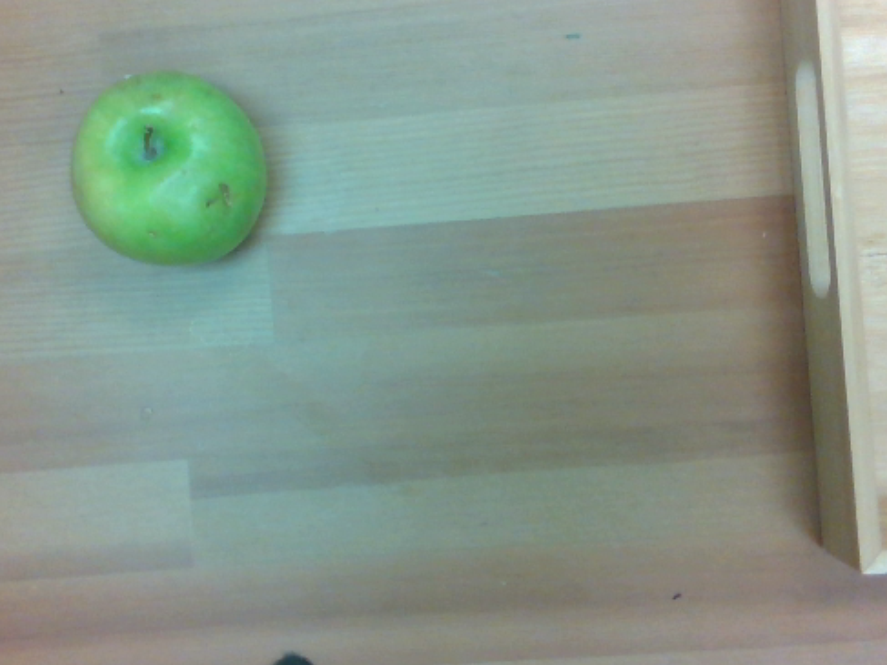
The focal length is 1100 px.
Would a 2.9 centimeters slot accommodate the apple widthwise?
No.
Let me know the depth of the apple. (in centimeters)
37.9 centimeters.
